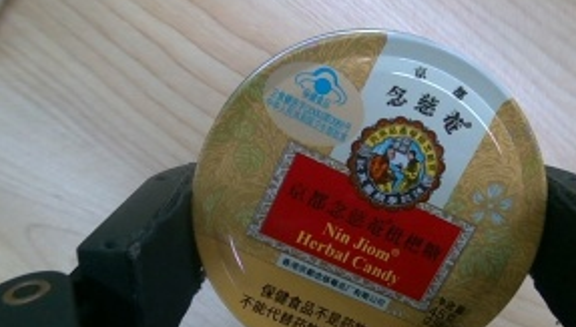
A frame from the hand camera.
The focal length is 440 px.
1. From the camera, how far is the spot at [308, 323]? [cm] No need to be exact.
8
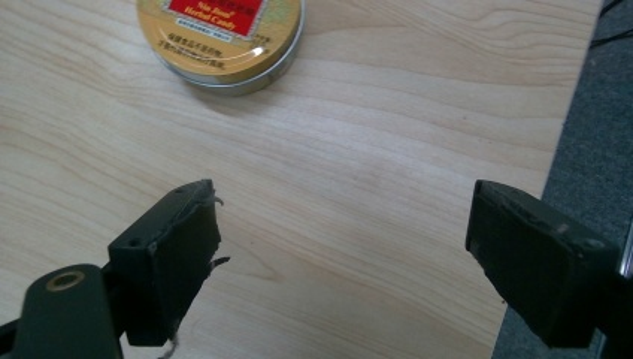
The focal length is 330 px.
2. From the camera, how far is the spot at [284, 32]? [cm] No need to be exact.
13
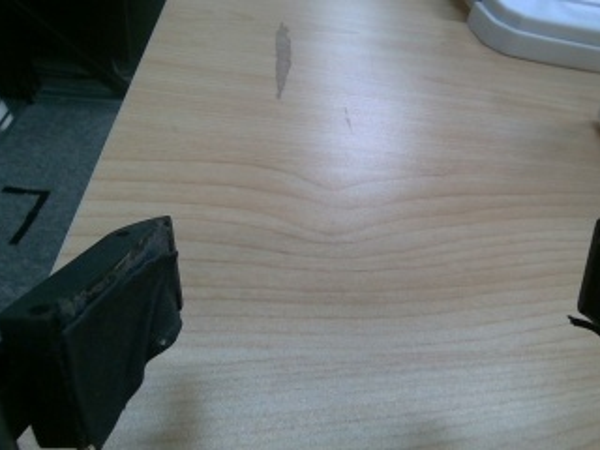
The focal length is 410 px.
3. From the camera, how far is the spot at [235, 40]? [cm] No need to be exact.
24
